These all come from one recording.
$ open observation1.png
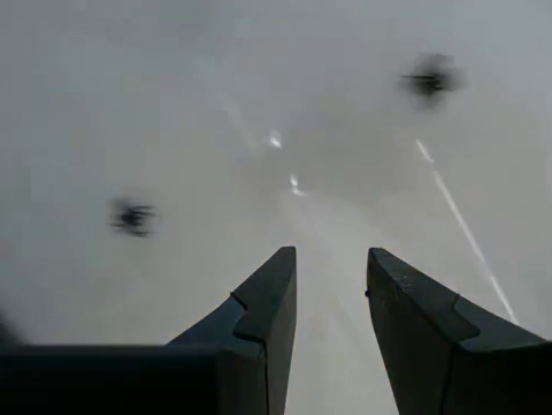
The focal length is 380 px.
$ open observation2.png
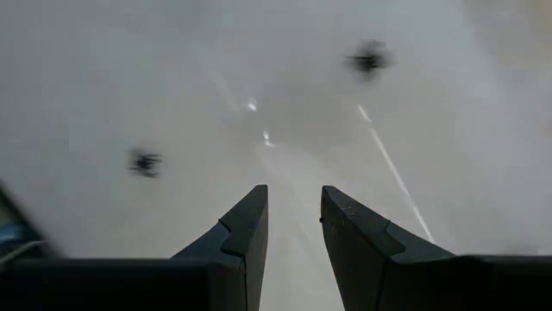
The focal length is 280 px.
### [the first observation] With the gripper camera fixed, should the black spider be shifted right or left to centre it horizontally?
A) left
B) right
B

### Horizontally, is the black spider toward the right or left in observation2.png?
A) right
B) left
B

